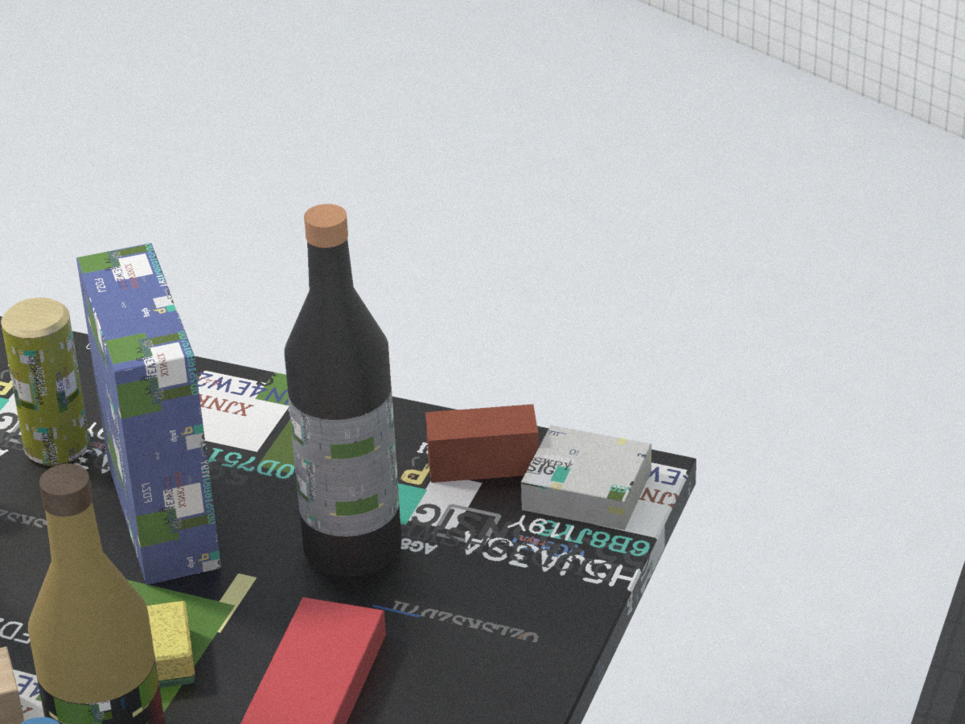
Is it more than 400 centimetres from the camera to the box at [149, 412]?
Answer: No
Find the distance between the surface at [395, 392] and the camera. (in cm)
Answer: 358
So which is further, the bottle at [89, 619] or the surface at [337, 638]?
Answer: surface at [337, 638]
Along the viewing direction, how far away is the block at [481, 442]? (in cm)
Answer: 194
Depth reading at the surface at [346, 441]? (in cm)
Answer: 180
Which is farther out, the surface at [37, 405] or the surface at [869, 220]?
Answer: surface at [869, 220]
